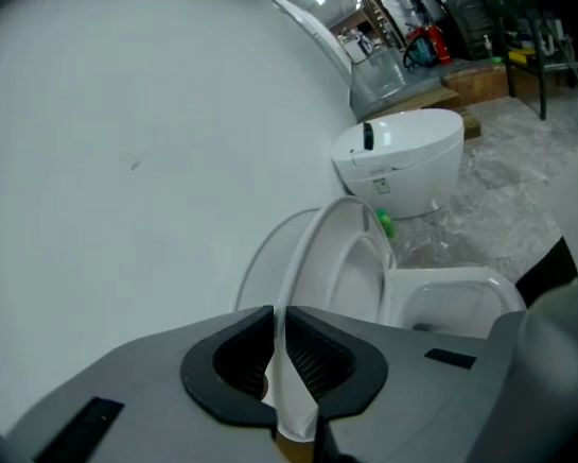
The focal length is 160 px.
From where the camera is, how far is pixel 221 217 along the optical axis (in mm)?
354

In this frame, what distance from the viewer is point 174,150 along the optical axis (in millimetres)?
285

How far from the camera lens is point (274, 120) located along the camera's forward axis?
53.4cm

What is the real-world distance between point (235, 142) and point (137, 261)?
38.5 cm

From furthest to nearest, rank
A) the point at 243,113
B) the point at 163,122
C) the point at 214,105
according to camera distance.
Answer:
the point at 243,113
the point at 214,105
the point at 163,122

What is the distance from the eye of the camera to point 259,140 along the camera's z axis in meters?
0.469

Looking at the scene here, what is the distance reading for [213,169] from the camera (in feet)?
1.154

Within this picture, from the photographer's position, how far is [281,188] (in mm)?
514

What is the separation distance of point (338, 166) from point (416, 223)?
0.580 meters

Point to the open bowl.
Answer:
(457,303)

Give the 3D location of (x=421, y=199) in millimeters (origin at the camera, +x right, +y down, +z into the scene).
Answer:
(665, -157, 679)

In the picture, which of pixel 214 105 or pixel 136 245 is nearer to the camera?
pixel 136 245

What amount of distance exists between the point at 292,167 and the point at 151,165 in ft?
1.460

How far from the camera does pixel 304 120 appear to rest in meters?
0.695

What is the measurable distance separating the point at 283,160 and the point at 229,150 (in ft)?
0.679

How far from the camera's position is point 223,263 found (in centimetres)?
34.2

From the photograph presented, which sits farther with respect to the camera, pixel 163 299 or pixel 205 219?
pixel 205 219

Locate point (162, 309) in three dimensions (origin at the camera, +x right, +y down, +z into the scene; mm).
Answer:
(-236, 151, 234)
